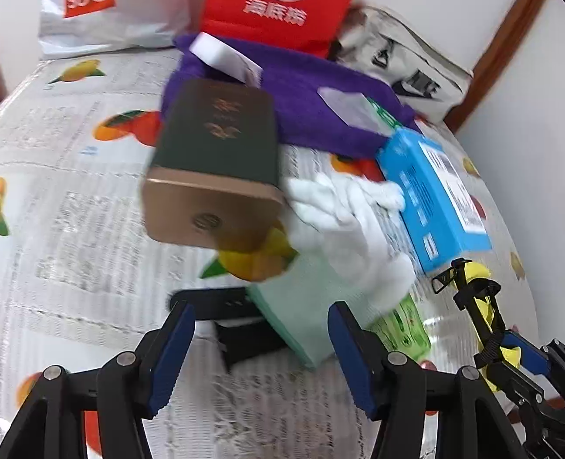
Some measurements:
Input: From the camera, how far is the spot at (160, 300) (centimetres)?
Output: 14.8
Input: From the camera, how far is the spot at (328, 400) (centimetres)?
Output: 14.9
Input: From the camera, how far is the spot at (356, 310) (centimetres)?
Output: 16.1
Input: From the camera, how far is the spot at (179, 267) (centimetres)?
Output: 16.4
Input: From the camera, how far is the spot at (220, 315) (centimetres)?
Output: 15.5
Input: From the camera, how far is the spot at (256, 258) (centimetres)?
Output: 18.9
